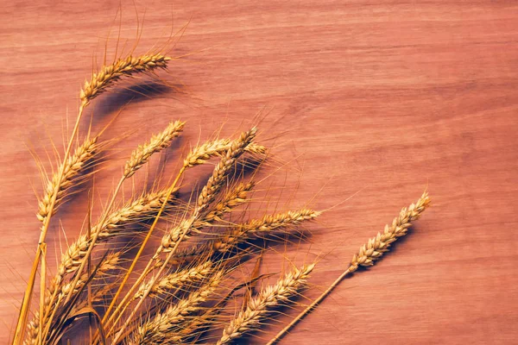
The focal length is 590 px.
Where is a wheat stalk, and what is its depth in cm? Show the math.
Location: (49, 206)
Edges: (13, 341), (129, 56)
Apparent span = sqrt((129 - 13)^2 + (341 - 56)^2) = 308 px
Actual span: about 26.8 cm
Distance = focal length * actual span / apparent span = 590 * 26.8 / 308 = 51.3 cm
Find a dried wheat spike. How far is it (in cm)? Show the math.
Location: (243, 235)
Edges: (155, 266), (319, 212)
Apparent span = sqrt((319 - 155)^2 + (266 - 212)^2) = 173 px
Actual span: about 15.1 cm
Distance = focal length * actual span / apparent span = 590 * 15.1 / 173 = 51.5 cm
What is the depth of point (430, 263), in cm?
55.2
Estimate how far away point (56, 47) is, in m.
0.56
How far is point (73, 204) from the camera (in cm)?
54.9
